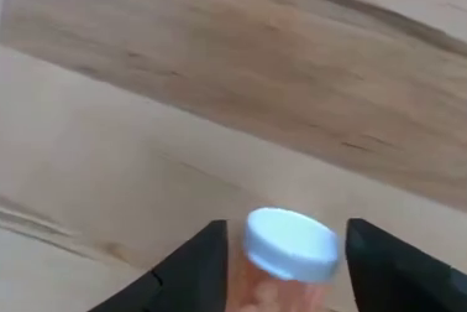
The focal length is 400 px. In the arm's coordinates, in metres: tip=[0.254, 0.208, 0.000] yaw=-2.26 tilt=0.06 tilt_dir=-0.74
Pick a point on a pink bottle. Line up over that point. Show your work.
Pink bottle: at (267, 302)
Spot straight below the gripper: (295, 233)
Error right in the image ≈ -0.007 m
Error up in the image ≈ -0.020 m
Image right, in the arm's axes = (cos(yaw), sin(yaw)) = (cos(-2.26), sin(-2.26)) = (-0.636, -0.772)
Image up, in the arm's axes = (-sin(yaw), cos(yaw)) = (0.772, -0.636)
Move = error right · image right + error up · image up = -0.007 · (-0.636, -0.772) + (-0.020) · (0.772, -0.636) = (-0.011, 0.018) m
New position = tip + move = (0.254, 0.208) + (-0.011, 0.018) = (0.243, 0.226) m
Length of the move = √((-0.011)² + 0.018²) = 0.021 m
Already lined up (within 0.02 m)? 0.021 ≥ 0.02, so no
